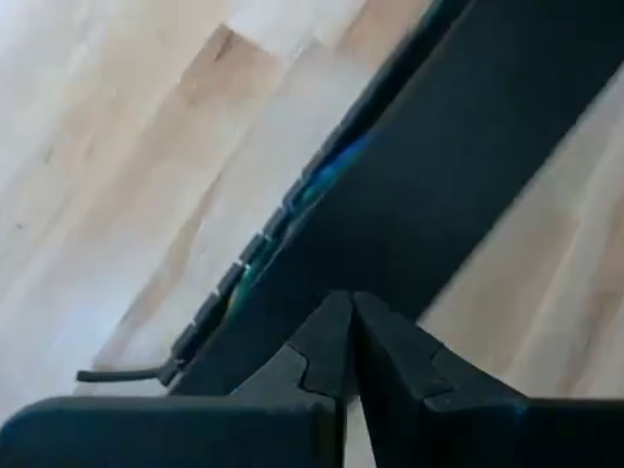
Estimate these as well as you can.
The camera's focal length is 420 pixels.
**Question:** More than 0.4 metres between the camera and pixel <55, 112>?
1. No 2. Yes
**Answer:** 1.

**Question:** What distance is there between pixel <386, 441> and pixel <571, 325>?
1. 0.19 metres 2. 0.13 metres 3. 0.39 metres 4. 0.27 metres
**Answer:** 1.

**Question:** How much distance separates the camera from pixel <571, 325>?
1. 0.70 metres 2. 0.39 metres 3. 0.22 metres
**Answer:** 3.

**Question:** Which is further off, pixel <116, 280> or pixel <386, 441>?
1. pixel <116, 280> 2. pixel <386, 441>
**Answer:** 1.

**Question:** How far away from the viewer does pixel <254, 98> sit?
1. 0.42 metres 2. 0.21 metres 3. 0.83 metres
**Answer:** 2.

